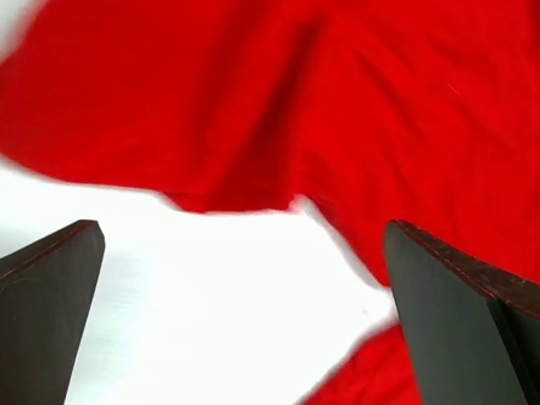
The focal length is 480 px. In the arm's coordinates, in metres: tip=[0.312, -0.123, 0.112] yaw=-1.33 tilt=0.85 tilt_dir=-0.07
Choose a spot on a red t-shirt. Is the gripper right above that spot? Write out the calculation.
Red t-shirt: pixel (417, 49)
Going straight down, the gripper lands at: (184, 192)
Gap right in the picture ≈ 0.137 m
Gap up in the picture ≈ 0.079 m
Picture right, in the arm's axes = (cos(yaw), sin(yaw)) = (cos(-1.33), sin(-1.33)) = (0.238, -0.971)
Picture up, in the arm's axes = (-sin(yaw), cos(yaw)) = (0.971, 0.238)
Move = gap right × picture right + gap up × picture up = 0.137 × (0.238, -0.971) + 0.079 × (0.971, 0.238) = (0.109, -0.114) m
New position = tip + move = (0.312, -0.123) + (0.109, -0.114) = (0.421, -0.237) m
Distance to move = √(0.109² + (-0.114)²) = 0.158 m
Lined up (within 0.02 m)? 0.158 ≥ 0.02, so no
